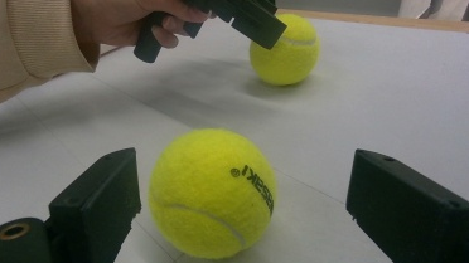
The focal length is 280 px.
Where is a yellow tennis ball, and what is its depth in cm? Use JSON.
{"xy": [213, 179], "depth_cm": 11.6}
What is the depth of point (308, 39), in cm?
24.1
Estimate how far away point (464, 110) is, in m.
0.21
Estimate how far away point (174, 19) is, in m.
0.25
